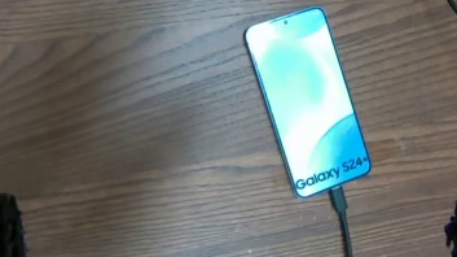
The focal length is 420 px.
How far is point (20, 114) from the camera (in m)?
0.337
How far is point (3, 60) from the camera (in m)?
0.336
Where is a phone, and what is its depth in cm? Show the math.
Pixel: (291, 47)
Endpoints: (282, 17), (334, 186)
Size in pixels = √((334 - 282)² + (186 - 17)²) = 177 px
Real size ≈ 15.6 cm
Depth = focal length · real size / size in pixels = 420 · 15.6 / 177 = 37.0 cm
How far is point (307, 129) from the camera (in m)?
0.372
